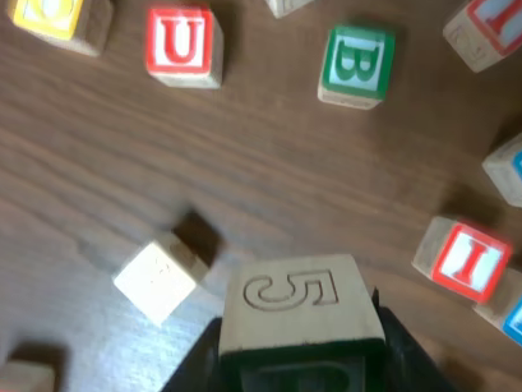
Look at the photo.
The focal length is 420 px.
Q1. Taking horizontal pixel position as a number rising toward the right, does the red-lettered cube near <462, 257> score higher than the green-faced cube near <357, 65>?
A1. yes

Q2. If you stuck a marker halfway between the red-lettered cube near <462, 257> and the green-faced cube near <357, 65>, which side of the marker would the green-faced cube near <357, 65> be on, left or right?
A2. left

